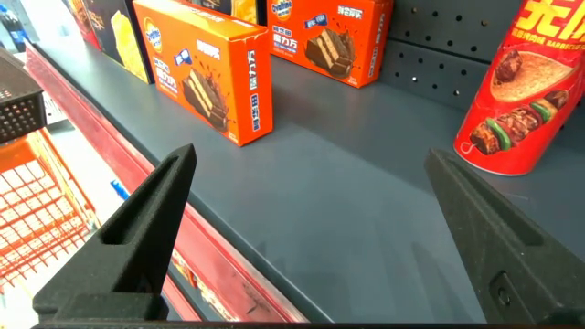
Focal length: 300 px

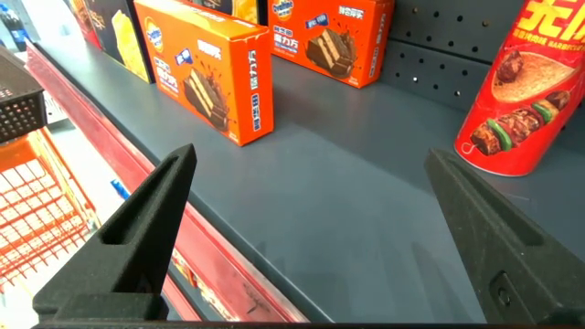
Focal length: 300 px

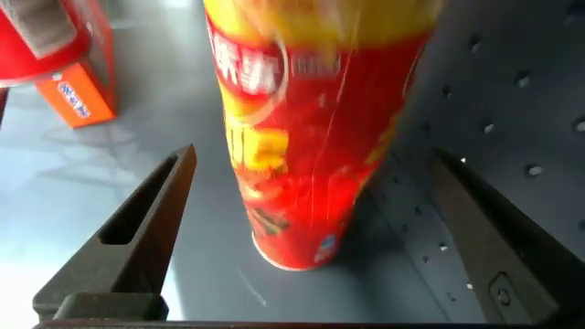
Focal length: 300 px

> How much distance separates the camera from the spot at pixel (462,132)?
Estimated at 135 mm.
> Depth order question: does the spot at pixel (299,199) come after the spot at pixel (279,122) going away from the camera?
Yes.
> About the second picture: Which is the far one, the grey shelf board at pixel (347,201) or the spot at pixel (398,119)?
The spot at pixel (398,119) is deeper.
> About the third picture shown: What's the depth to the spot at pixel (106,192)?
I'd estimate 245 mm.
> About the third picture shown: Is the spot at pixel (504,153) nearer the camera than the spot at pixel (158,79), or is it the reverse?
The spot at pixel (504,153) is in front.
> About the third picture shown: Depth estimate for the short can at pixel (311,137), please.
That's 101 mm.
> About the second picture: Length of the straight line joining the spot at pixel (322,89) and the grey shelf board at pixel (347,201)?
I'd say 188 mm.
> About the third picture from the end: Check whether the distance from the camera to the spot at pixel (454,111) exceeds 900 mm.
No.
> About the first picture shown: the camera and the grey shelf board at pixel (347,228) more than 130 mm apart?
Yes.
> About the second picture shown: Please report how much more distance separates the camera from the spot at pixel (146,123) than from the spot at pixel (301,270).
By about 117 mm.
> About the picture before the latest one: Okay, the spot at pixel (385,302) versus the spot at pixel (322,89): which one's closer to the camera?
The nearer one is the spot at pixel (385,302).
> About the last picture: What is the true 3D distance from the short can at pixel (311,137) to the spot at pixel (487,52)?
It's about 76 mm.
